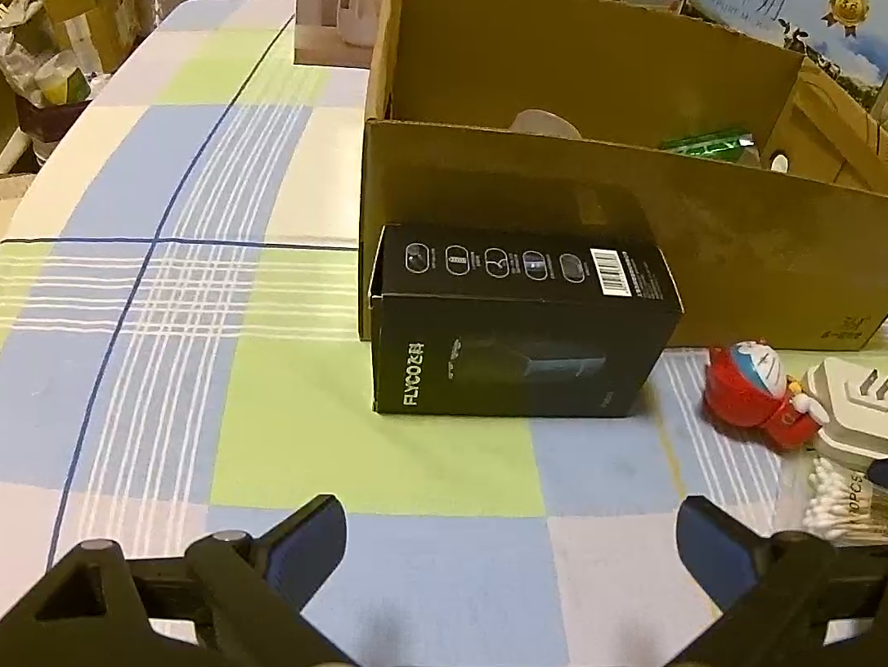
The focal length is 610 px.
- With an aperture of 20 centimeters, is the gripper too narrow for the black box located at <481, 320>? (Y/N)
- N
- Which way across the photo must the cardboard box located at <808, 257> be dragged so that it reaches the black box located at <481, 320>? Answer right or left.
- left
